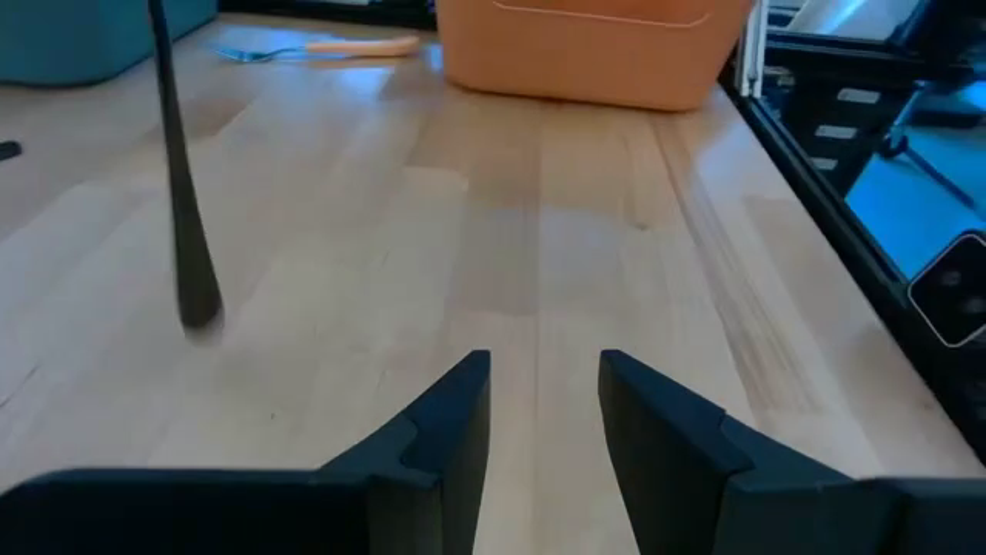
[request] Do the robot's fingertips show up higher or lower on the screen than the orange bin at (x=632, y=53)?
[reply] lower
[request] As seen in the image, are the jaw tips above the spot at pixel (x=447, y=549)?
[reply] yes
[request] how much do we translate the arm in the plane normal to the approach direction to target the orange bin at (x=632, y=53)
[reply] 3.8 inches right, 3.6 inches up
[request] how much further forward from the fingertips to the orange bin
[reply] approx. 13.4 inches
